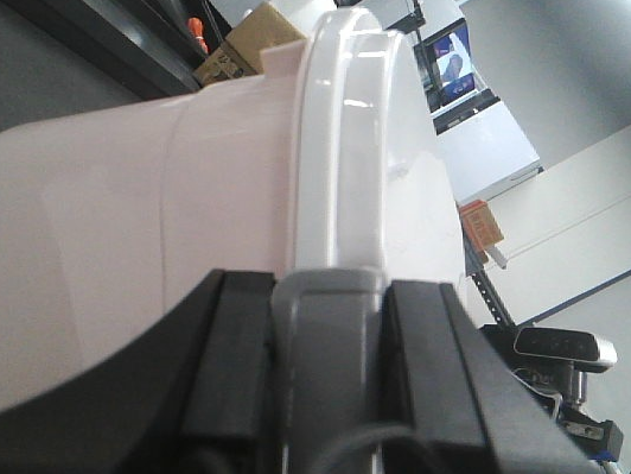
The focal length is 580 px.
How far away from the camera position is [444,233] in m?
0.250

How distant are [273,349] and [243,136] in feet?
0.213

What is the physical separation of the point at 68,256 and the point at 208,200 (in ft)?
0.136

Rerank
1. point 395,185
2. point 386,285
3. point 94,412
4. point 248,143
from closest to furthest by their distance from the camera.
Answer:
point 94,412, point 386,285, point 248,143, point 395,185

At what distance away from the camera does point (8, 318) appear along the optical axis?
15.7 cm

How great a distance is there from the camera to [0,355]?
6.25 inches

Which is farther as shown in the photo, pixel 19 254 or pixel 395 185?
pixel 395 185

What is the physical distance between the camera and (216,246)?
0.455ft

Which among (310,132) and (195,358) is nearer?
(195,358)

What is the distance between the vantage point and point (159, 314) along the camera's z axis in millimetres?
147

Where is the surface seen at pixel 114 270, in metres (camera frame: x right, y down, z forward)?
(-0.050, 0.008, 0.149)

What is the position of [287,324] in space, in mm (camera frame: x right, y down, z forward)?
(-5, 15, 100)

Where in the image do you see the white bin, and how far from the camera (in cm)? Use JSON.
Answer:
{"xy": [166, 197], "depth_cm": 14.7}

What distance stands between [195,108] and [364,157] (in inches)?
2.45

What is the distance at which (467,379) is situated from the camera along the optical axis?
83 millimetres

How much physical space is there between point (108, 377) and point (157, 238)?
0.072 m

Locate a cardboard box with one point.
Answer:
[242, 35]

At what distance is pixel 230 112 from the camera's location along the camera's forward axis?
15.3 centimetres

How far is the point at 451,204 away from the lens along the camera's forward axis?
0.264 meters
